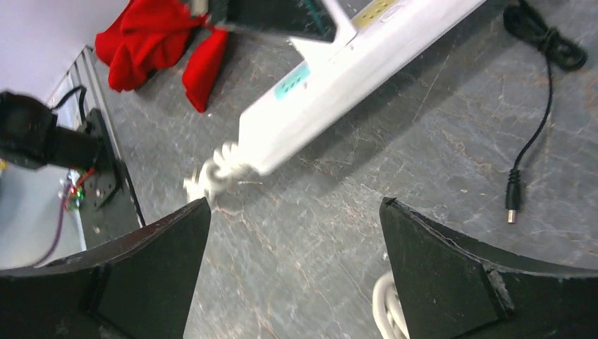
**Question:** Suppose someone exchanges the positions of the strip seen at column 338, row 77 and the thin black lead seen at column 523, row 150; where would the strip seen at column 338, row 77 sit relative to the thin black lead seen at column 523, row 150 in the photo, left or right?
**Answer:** Right

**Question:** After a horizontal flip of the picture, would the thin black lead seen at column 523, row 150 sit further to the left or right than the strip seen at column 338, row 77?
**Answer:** Left

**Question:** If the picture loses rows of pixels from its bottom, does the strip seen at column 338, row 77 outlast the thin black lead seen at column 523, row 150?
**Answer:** Yes

